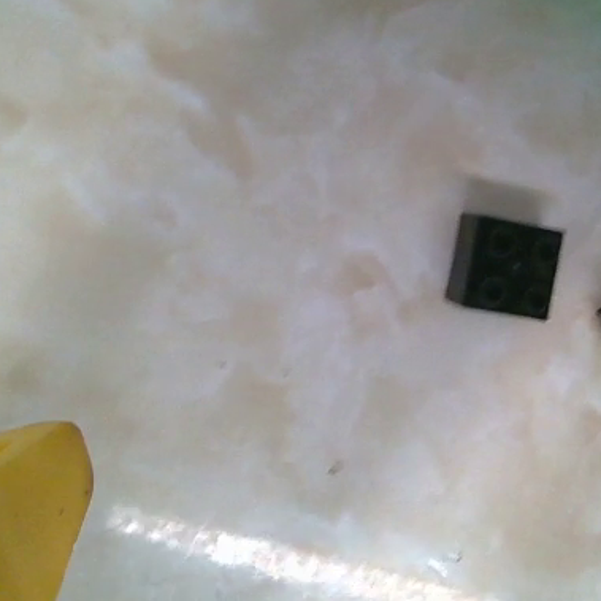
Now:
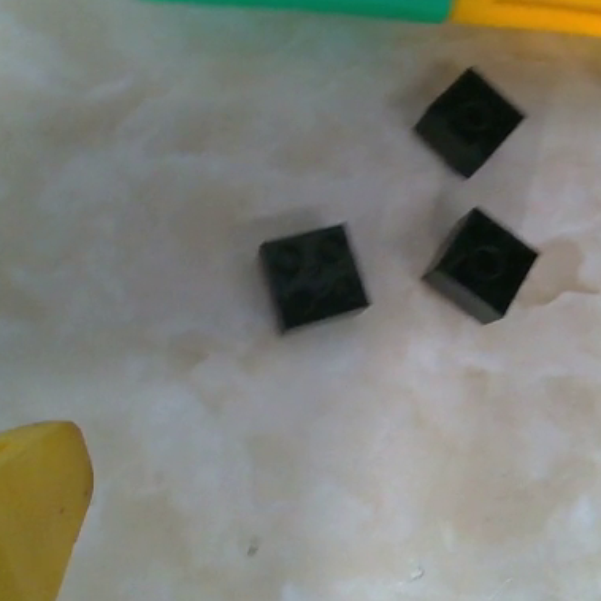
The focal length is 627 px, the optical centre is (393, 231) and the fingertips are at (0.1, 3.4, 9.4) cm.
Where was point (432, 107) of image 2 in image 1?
out of view
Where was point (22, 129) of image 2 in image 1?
out of view
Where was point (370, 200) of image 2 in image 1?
[589, 209]
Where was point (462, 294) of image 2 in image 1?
out of view
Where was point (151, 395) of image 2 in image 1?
[311, 295]
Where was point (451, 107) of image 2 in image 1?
out of view
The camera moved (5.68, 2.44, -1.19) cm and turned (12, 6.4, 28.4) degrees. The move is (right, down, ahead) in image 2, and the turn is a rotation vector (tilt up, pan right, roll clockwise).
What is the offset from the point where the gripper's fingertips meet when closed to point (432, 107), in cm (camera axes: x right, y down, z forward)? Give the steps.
In image 1: out of view, so can't triangulate
Estimated depth ≈ 24.7 cm
Right of the camera = (x - centre x) × depth / focal length = (432 - 393) × 24.7 / 627 = 1.5 cm
Down from the camera = (y - centre y) × depth / focal length = (107 - 231) × 24.7 / 627 = -4.9 cm
Offset = (right, down, depth) - fingertips = (1.5, -4.9, 24.7) - (0.1, 3.4, 9.4) = (1.4, -8.3, 15.3) cm
Would closing now pinch that exact spot? no
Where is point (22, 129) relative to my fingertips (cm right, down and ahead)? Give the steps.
In image 1: out of view, so can't triangulate
Estimated depth ≈ 22.6 cm
Right of the camera ≈ -13.5 cm
Down from the camera ≈ -3.8 cm
Offset = (right, down, depth) - fingertips = (-13.5, -3.8, 22.6) - (0.1, 3.4, 9.4) = (-13.6, -7.2, 13.2) cm
Would closing now pinch that exact spot? no
